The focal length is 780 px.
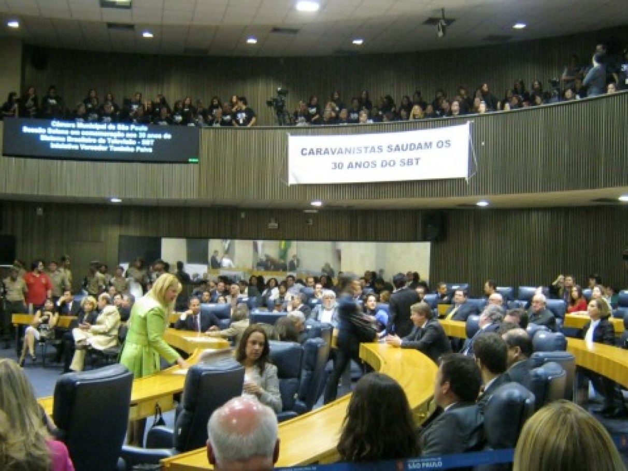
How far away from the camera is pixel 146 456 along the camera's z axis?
448cm

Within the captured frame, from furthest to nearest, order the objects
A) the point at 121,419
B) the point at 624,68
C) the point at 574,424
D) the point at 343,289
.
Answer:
1. the point at 624,68
2. the point at 343,289
3. the point at 121,419
4. the point at 574,424

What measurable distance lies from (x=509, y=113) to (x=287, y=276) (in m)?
5.55

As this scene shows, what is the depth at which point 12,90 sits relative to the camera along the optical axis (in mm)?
18641

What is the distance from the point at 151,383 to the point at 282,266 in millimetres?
14759

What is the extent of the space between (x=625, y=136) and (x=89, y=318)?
882cm

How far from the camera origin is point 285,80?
67.5 ft

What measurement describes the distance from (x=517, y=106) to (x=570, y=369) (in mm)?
10405

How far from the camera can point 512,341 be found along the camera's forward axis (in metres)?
5.42

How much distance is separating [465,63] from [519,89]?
2.99 meters

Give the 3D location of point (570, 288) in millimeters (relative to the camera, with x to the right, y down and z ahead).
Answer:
(4428, 913, 13477)

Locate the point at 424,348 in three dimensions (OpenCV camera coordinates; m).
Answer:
(1.12, 1.15, 7.91)

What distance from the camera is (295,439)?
389 cm

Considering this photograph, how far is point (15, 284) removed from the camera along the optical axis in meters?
15.9

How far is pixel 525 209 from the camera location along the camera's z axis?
58.7ft

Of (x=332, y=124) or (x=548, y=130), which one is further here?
(x=332, y=124)

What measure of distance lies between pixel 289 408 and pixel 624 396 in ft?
17.4

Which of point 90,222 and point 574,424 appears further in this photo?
point 90,222

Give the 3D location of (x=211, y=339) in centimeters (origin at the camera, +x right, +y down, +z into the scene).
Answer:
(-128, 129, 969)

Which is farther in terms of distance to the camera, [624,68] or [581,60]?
[581,60]

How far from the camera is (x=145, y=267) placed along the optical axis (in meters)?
18.7

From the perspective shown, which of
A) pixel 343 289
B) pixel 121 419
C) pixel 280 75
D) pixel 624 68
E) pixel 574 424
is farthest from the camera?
pixel 280 75

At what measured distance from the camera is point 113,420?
3.87 metres
